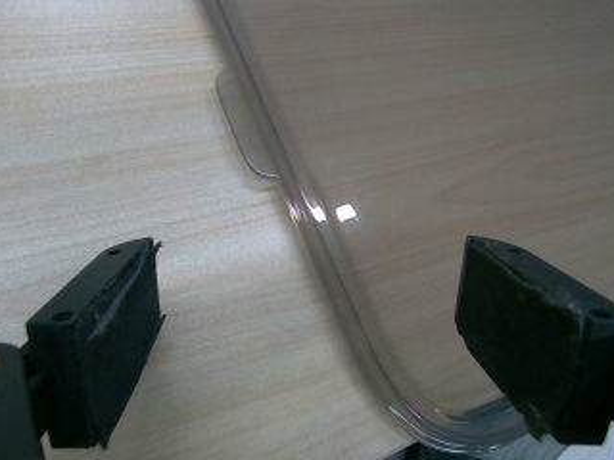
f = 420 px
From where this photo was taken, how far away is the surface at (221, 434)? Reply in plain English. From the lens, the surface at (221, 434) is about 13.5 cm away.
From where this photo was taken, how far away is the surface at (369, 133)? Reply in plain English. From the lens, the surface at (369, 133) is about 18.8 cm away.
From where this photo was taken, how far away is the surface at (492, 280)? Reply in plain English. From the lens, the surface at (492, 280) is about 8.6 cm away.
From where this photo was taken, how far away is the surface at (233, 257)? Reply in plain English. From the lens, the surface at (233, 257) is about 15.5 cm away.
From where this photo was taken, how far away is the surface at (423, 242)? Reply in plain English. From the lens, the surface at (423, 242) is about 18.1 cm away.
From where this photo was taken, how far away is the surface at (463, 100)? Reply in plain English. From the lens, the surface at (463, 100) is about 21.4 cm away.
